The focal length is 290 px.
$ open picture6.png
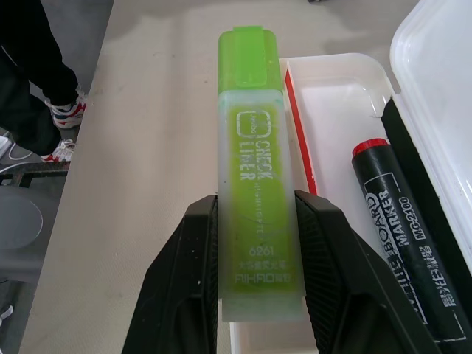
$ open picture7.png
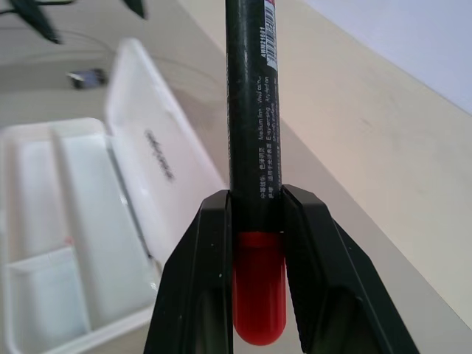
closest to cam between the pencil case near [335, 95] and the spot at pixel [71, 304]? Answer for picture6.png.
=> spot at pixel [71, 304]
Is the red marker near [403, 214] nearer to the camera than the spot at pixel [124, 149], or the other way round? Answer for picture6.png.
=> red marker near [403, 214]
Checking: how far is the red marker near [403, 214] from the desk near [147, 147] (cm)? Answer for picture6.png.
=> 13.2
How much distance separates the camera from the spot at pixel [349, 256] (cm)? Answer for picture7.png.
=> 6.3
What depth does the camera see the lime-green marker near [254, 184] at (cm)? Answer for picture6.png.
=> 8.9
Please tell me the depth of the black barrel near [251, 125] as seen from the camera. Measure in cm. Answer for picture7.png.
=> 9.1
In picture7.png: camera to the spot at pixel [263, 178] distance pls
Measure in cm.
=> 8.9
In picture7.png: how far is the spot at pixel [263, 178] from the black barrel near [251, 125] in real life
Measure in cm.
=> 1.7
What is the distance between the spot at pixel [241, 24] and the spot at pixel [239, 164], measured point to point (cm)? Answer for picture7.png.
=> 4.7
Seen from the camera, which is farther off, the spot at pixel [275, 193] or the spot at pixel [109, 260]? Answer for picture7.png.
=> spot at pixel [109, 260]
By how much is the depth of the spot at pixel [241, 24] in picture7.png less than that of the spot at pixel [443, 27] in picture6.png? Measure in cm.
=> 3.6
